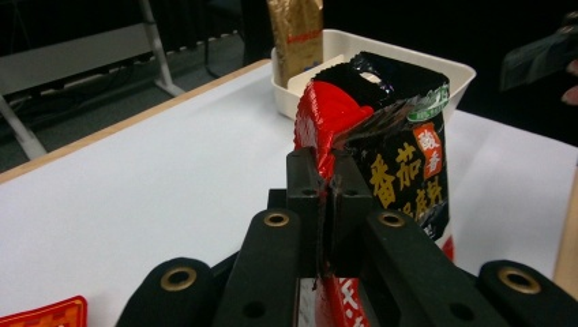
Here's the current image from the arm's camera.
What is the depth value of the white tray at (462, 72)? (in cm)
36 centimeters
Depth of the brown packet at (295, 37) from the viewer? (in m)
0.40 meters
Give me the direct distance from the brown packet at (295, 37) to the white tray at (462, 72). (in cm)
22 centimeters
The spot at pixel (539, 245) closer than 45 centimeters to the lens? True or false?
true
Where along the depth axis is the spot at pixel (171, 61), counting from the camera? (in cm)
219 centimeters
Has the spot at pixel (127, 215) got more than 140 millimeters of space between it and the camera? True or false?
true
